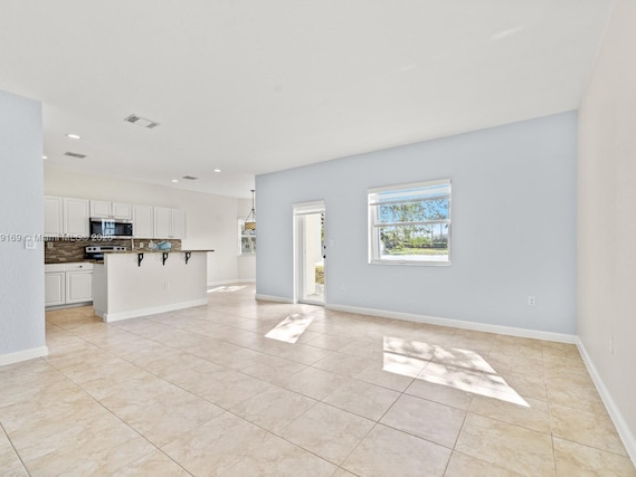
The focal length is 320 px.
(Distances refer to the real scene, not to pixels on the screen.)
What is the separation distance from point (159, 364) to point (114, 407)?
82cm

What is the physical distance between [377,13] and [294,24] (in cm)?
57

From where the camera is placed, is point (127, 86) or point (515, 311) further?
point (515, 311)

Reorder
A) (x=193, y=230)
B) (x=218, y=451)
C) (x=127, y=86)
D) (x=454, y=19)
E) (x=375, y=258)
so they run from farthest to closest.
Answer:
(x=193, y=230) → (x=375, y=258) → (x=127, y=86) → (x=454, y=19) → (x=218, y=451)

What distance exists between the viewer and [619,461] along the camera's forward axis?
1637mm

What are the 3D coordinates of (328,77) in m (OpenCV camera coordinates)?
(0.10, -1.49, 2.91)

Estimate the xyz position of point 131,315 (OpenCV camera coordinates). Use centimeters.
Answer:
(-301, 125, 519)

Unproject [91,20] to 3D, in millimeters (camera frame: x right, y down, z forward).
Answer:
(-1558, -1501, 2222)

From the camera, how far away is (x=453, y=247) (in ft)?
14.1

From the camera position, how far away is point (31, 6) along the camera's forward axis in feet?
6.93

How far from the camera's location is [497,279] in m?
3.96

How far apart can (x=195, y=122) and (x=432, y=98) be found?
2814 millimetres

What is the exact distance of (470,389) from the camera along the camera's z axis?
8.18 feet

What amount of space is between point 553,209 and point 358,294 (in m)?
2.96

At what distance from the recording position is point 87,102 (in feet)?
11.3

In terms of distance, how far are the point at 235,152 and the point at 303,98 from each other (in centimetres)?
222

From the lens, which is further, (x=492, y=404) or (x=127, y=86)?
(x=127, y=86)

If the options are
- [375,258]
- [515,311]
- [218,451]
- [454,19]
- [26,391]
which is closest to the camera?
[218,451]

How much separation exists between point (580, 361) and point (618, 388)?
1.27m

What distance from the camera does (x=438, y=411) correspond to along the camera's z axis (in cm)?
218

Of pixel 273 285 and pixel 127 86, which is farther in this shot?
pixel 273 285

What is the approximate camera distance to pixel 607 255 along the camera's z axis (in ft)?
7.23

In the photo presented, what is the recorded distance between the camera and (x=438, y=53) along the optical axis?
8.26 ft
